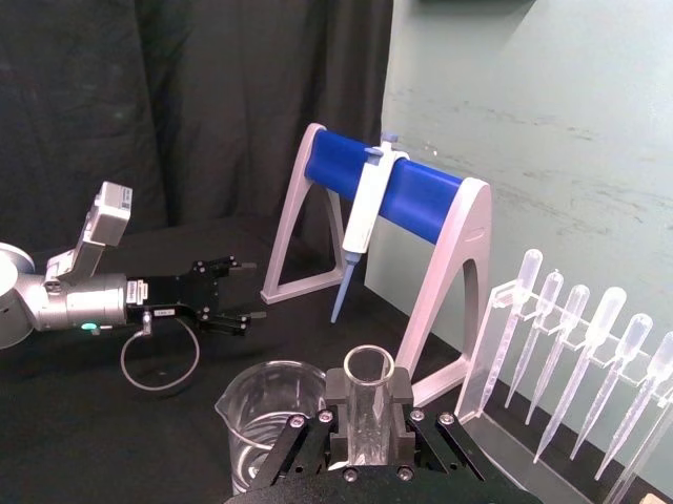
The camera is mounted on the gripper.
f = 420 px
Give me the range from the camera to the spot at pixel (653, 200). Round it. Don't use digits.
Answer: sixty-one centimetres
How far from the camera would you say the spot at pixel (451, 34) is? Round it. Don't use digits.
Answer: eighty centimetres
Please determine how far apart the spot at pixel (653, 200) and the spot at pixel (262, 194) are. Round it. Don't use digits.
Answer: seventy-four centimetres
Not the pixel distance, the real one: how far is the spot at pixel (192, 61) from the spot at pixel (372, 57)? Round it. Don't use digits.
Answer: thirty-seven centimetres
